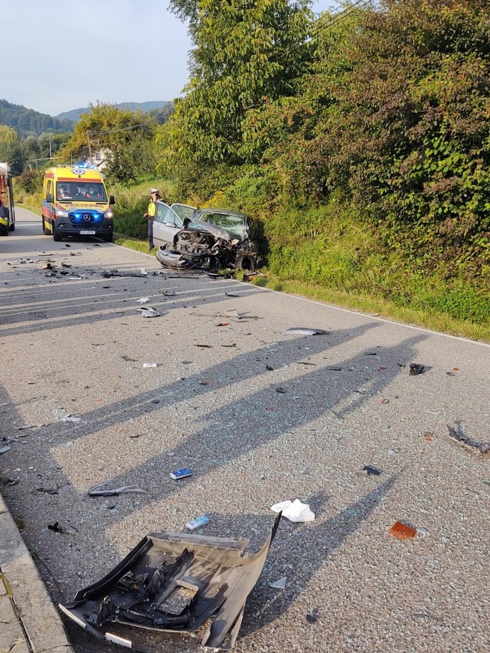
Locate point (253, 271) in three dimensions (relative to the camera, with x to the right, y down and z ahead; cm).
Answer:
(22, -147, 1576)

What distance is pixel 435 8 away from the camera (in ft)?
36.0

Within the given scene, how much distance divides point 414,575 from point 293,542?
0.70 metres

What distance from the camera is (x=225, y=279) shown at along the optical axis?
15.0 m

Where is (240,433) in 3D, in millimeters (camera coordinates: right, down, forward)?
(-42, 924, 5055)

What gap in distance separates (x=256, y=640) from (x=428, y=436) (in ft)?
9.51

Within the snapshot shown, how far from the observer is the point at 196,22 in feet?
71.7

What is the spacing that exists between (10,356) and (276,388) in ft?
11.3

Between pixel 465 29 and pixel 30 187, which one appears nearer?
pixel 465 29

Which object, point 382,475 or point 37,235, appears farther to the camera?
point 37,235

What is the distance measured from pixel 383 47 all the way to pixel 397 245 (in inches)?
161

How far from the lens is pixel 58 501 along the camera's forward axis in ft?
12.7

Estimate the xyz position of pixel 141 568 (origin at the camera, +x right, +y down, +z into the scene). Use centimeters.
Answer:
(-54, 127, 307)

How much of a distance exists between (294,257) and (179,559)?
13.1 meters

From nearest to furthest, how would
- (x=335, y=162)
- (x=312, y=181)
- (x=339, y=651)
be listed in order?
(x=339, y=651) < (x=335, y=162) < (x=312, y=181)

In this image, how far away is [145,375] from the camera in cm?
664

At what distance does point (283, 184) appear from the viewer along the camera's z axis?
691 inches

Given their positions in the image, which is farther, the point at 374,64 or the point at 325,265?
the point at 325,265

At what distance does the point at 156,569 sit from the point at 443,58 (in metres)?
11.3

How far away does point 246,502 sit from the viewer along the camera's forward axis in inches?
153

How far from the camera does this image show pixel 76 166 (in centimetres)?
2492

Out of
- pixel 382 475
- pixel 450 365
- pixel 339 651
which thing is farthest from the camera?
pixel 450 365

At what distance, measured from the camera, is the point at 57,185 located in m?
23.6
